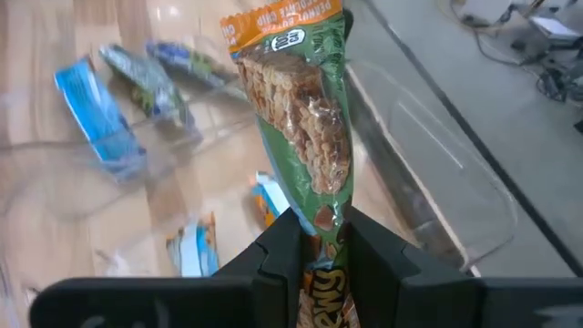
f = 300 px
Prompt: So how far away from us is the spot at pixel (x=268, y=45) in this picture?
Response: 8.7 cm

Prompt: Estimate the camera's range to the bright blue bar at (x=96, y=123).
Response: 24.9 cm

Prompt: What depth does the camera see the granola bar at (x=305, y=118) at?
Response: 8.5 cm

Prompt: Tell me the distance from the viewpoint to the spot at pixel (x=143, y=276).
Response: 22.2 cm

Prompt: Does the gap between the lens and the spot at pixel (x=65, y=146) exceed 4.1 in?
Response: yes

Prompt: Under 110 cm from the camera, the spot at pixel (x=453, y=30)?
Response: no

